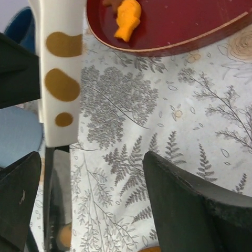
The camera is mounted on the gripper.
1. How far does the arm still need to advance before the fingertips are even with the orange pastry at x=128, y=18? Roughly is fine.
22 cm
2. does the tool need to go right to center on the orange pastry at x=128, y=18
yes
